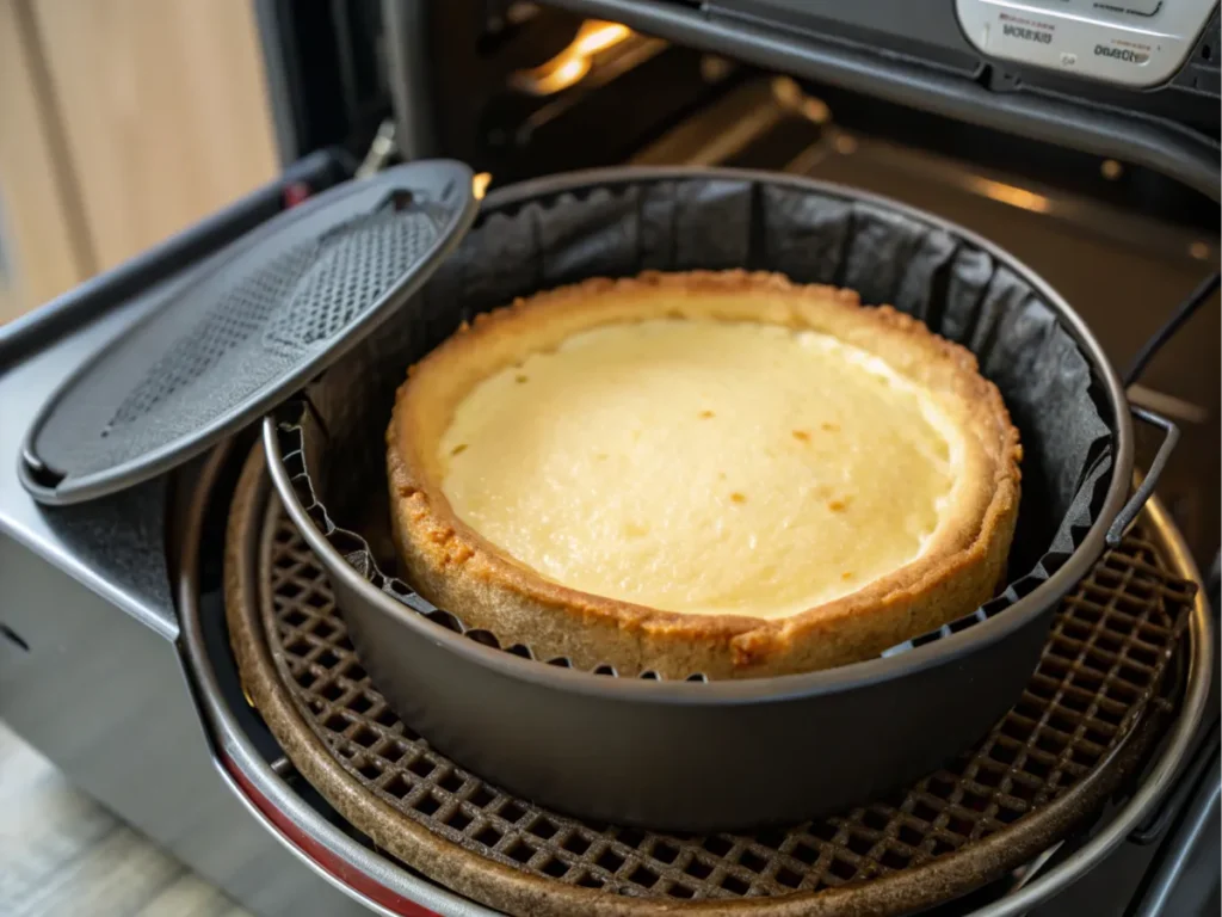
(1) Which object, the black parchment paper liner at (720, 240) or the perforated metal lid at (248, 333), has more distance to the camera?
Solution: The black parchment paper liner is the more distant one.
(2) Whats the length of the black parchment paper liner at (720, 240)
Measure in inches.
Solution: Approximately 9.3 in.
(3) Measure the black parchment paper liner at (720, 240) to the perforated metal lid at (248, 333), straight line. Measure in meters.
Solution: Around 0.168 m, point to point.
